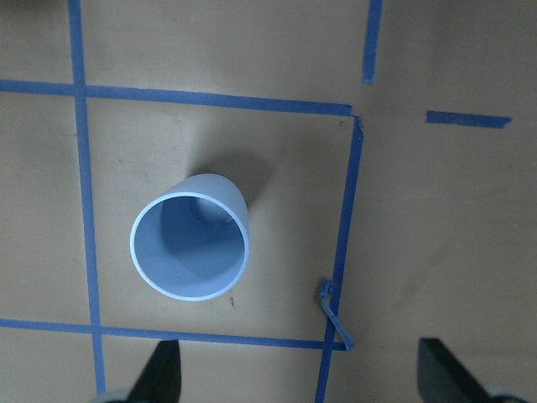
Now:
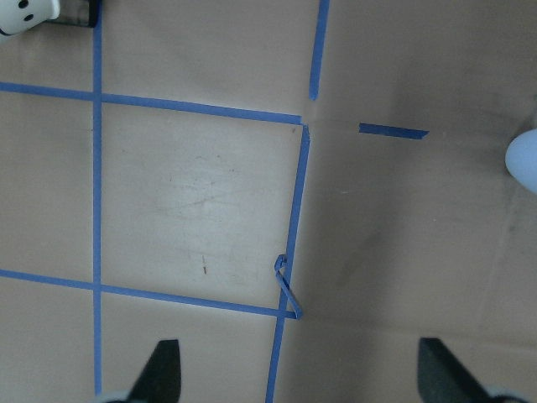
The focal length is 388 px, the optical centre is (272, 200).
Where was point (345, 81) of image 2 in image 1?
[409, 57]
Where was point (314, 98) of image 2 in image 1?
[368, 82]
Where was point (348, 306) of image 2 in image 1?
[408, 331]
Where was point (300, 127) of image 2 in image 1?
[351, 119]
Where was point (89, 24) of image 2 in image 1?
out of view
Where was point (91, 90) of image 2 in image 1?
[70, 81]
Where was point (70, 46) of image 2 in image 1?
[38, 23]
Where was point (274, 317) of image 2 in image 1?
[319, 351]
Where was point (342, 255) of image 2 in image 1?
[402, 274]
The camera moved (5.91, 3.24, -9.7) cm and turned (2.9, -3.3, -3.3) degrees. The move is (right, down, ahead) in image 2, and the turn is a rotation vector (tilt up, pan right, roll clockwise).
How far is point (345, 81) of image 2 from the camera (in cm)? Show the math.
Match in image 1: (409, 57)
Lens distortion: small
Corrected for the turn = (409, 57) rotated by (-2.9, 3.3, 3.3) degrees = (440, 85)
Shift in x = 440 - 345 = 95 px
Pixels from centre = 440 - 272 = 168 px
Depth = (focal length × move right - pixels from centre × move ahead) / shift = (388 × 5.91 - 168 × (-9.7)) / 95 = (2293.08 - (-1629.6)) / 95 = 3922.68 / 95 = 41.3 cm
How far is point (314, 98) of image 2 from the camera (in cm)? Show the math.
Match in image 1: (368, 82)
Lens distortion: small
Corrected for the turn = (368, 82) rotated by (-2.9, 3.3, 3.3) degrees = (397, 108)
Shift in x = 397 - 314 = 83 px
Pixels from centre = 397 - 272 = 125 px
Depth = (focal length × move right - pixels from centre × move ahead) / shift = (388 × 5.91 - 125 × (-9.7)) / 83 = (2293.08 - (-1212.5)) / 83 = 3505.58 / 83 = 42.2 cm
